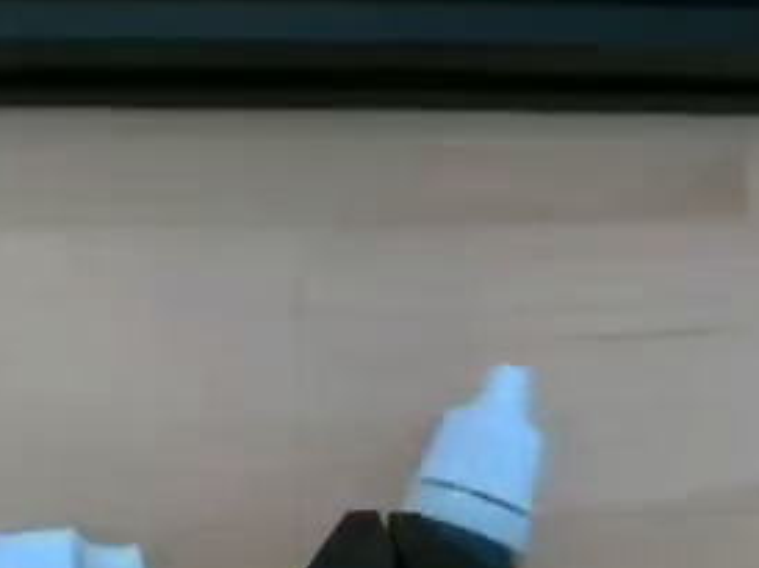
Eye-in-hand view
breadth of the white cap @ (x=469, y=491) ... 0.015m
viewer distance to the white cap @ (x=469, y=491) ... 0.124m
